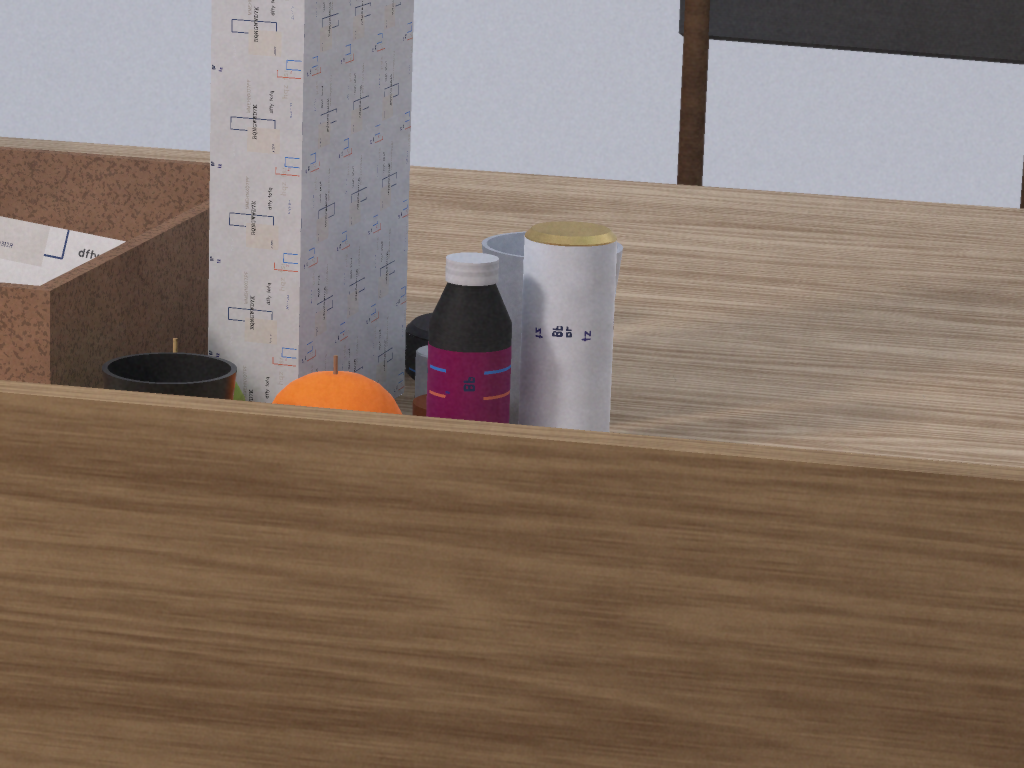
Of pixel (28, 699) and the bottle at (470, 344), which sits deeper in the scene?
the bottle at (470, 344)
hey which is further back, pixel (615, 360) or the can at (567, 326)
pixel (615, 360)
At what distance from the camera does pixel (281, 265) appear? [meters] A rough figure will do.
about 1.8 m
